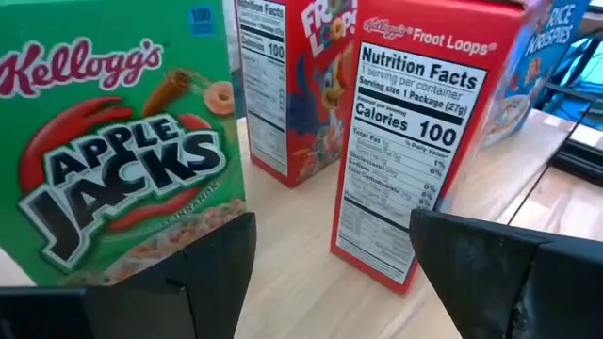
Measured from the fingertips, the green cereal box at (122, 175) is 7.0 cm away.
The off-center distance of the red cereal box at (296, 33) from the gripper centerline is 1.4 cm to the left.
Judging by the wrist camera, the tool tip reaches alignment with the red cereal box at (296, 33) by moving up.
Along where the gripper points, the separation between its tips and the red cereal box at (296, 33) is 5.8 cm.
